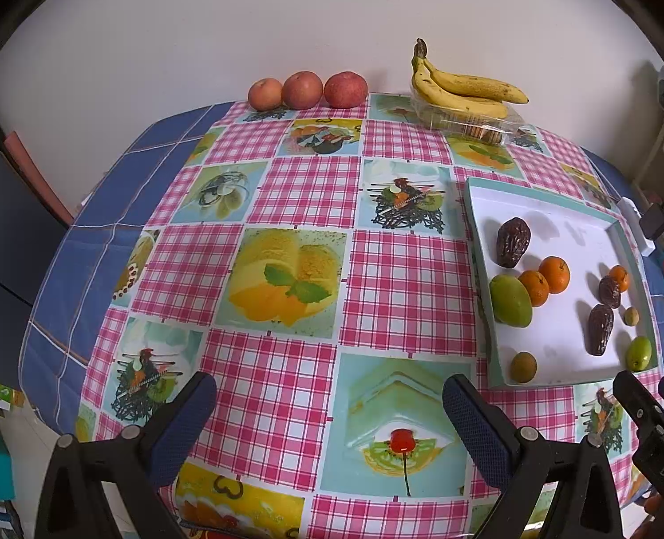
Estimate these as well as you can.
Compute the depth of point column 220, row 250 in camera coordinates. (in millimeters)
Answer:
282 millimeters.
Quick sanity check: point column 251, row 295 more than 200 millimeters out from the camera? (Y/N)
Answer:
Y.
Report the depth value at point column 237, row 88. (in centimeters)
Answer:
49.0 centimeters.
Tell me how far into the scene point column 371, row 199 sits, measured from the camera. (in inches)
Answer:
12.0 inches.
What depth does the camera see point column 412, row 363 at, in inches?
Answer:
8.1 inches.
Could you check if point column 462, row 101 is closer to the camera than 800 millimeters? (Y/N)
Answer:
Y.
